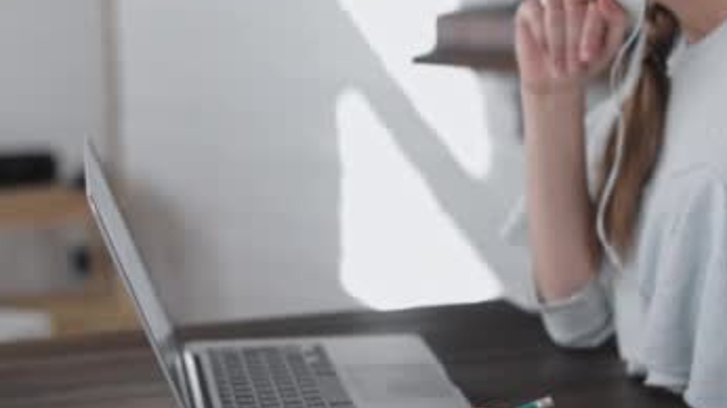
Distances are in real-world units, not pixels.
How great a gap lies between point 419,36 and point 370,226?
458 millimetres

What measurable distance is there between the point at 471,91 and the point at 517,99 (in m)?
0.23

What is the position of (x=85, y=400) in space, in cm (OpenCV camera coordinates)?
(-23, 17, 144)

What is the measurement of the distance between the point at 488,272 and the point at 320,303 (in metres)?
0.73

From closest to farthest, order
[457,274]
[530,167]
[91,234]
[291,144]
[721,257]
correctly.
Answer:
[721,257], [530,167], [457,274], [291,144], [91,234]

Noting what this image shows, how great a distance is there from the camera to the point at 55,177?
15.1ft

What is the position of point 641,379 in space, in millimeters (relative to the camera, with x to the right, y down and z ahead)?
(246, 155, 1497)

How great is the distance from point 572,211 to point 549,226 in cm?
3

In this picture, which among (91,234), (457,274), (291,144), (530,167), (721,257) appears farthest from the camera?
(91,234)

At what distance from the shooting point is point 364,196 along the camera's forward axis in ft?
11.6

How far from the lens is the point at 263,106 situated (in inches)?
153

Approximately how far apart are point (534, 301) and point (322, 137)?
6.58ft

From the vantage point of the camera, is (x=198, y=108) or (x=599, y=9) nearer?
(x=599, y=9)

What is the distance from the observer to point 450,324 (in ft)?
5.46

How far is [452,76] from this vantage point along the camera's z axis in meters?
3.15

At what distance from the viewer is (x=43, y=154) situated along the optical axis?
4566 millimetres

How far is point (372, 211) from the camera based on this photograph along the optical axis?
351cm

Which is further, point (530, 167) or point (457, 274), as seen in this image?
point (457, 274)

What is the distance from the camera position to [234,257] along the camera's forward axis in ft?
13.2

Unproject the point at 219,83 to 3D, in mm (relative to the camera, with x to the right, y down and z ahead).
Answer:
(-339, -284, 4019)

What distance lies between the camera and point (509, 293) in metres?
3.05

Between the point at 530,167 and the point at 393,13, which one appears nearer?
the point at 530,167

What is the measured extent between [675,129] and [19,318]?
2.66 m
